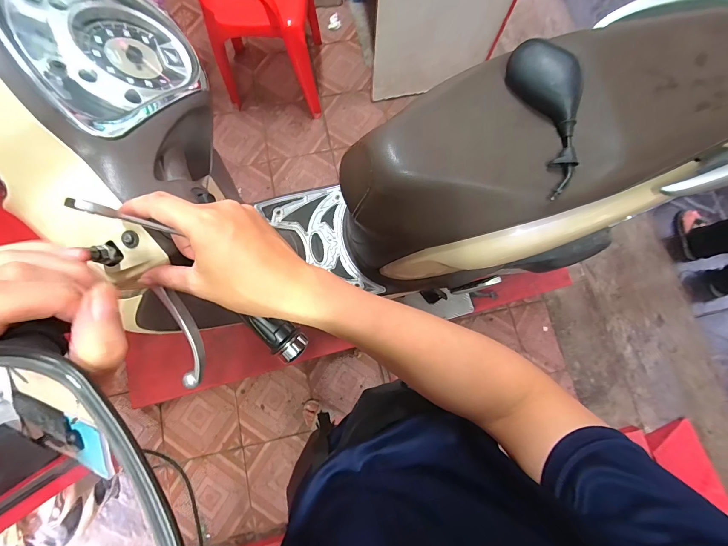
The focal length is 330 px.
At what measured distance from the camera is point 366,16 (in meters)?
1.796

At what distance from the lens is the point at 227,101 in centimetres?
157.9

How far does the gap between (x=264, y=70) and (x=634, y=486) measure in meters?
1.963

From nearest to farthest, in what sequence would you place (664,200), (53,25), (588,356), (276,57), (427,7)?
(53,25)
(664,200)
(427,7)
(588,356)
(276,57)

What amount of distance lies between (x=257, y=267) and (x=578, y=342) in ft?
5.058

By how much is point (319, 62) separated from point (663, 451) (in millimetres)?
2302

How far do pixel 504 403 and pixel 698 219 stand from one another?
85.02 inches

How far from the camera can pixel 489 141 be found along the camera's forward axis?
0.579 meters

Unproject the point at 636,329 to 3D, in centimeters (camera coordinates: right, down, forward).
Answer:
(118.0, 24.6, 141.1)

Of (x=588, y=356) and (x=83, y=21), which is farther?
(x=588, y=356)

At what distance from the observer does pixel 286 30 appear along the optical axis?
1.227 m

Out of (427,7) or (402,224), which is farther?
(427,7)

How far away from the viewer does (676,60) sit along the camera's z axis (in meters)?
0.564

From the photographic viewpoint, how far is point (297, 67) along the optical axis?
1.350m

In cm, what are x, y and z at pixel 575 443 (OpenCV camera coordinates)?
(15.8, 12.7, 24.3)

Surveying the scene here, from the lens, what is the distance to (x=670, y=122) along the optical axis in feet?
1.872

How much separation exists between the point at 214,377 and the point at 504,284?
120.2 centimetres

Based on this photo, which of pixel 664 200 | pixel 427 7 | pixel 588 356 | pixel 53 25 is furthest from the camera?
pixel 588 356

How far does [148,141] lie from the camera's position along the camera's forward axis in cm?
28.6

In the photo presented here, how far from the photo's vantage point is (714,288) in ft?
5.273

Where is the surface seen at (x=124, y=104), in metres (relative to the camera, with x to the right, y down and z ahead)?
(-0.213, -0.150, 0.289)

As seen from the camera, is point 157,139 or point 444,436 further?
point 444,436

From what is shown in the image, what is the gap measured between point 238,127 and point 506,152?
1386 mm
